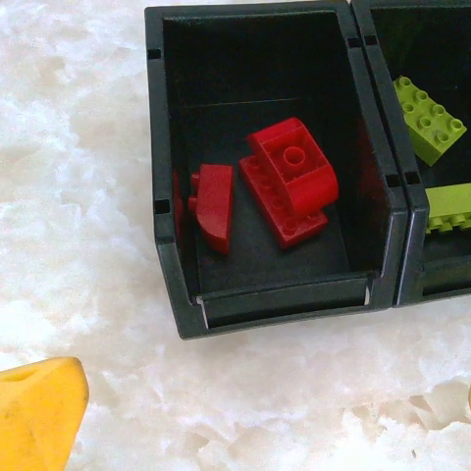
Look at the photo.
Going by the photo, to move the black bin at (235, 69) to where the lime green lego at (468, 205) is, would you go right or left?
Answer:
Right.
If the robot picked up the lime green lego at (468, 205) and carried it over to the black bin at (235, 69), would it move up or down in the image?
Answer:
Up.
